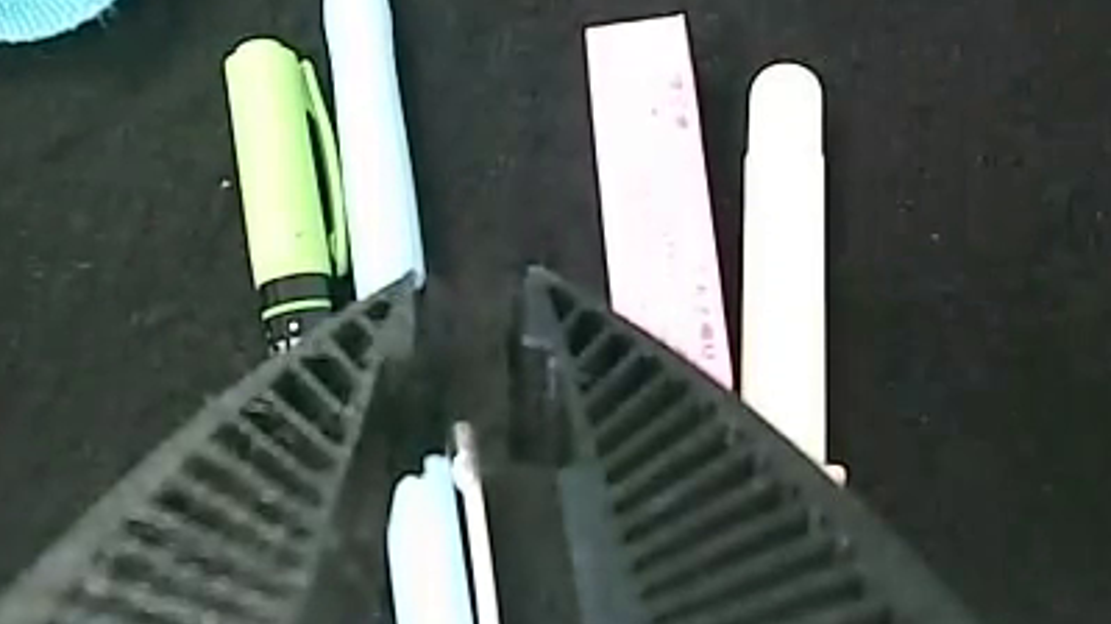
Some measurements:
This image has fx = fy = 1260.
The physical length of the green marker comes to roughly 46 millimetres.
Measured from the camera, the white stick is 195 millimetres away.
The Euclidean distance from the pink strip at pixel (x=652, y=199) to the pale blue pen at pixel (x=374, y=96) measures 48 millimetres.
